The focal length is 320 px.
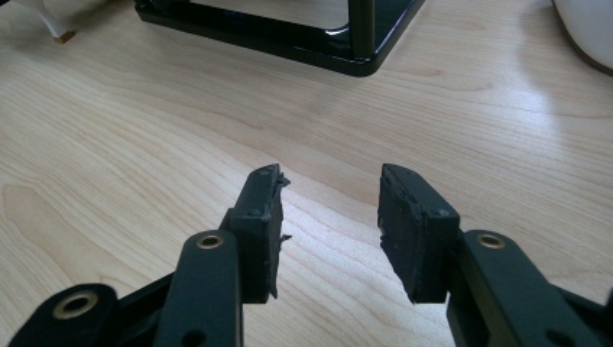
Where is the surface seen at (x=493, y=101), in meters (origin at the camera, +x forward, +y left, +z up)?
(0.195, -0.117, 0.044)

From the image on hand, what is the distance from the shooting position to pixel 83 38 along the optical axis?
13.06 inches

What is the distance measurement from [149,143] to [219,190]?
0.246 ft

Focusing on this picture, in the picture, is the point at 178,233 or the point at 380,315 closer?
the point at 380,315

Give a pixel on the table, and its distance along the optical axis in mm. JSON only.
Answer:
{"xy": [146, 145], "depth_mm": 227}

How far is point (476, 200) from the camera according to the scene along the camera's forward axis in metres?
0.163

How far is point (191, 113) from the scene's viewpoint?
237mm

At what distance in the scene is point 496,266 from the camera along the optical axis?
6.1cm

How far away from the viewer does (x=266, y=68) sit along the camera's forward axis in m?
0.251

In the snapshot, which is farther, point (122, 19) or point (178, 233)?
point (122, 19)

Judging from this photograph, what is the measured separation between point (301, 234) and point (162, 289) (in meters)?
0.107

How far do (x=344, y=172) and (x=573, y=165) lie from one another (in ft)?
0.391

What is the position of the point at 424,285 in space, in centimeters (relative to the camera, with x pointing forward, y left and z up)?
(7.7, -2.9, -2.8)

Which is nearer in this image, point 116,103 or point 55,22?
point 116,103

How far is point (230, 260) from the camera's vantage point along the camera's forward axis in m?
0.064

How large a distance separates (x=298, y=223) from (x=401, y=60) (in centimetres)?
14.4

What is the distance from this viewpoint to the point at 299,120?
21.4 cm

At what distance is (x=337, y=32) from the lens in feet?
0.785
